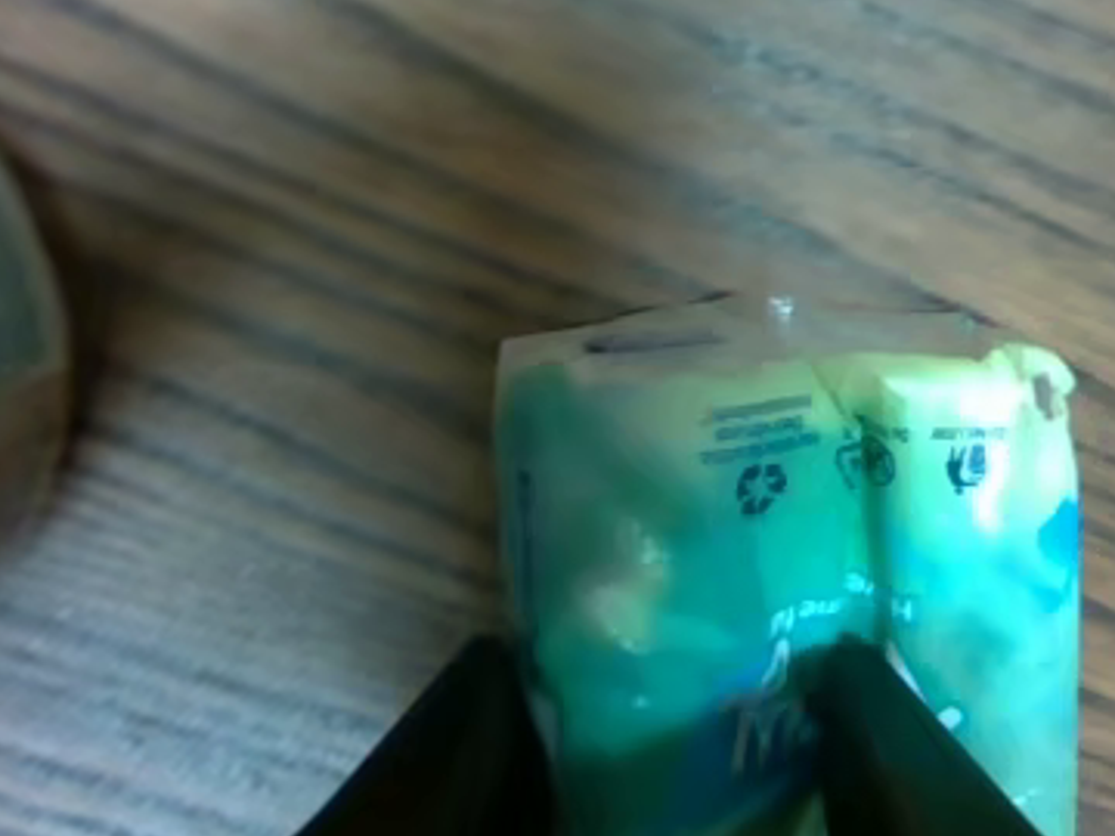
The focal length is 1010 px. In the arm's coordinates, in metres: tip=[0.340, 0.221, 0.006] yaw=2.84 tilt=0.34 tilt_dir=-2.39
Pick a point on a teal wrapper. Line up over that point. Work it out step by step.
Teal wrapper: at (791, 469)
Where the gripper would land: (701, 692)
Error right in the picture ≈ 0.006 m
Error up in the picture ≈ 0.024 m
Picture right, in the arm's axes = (cos(yaw), sin(yaw)) = (cos(2.84), sin(2.84)) = (-0.955, 0.297)
Picture up, in the arm's axes = (-sin(yaw), cos(yaw)) = (-0.297, -0.955)
Move = error right · picture right + error up · picture up = 0.006 · (-0.955, 0.297) + 0.024 · (-0.297, -0.955) = (-0.013, -0.021) m
Goal = tip + move = (0.340, 0.221) + (-0.013, -0.021) = (0.327, 0.200) m
Distance to move = √((-0.013)² + (-0.021)²) = 0.025 m
Already lined up (within 0.02 m)? 0.025 ≥ 0.02, so no
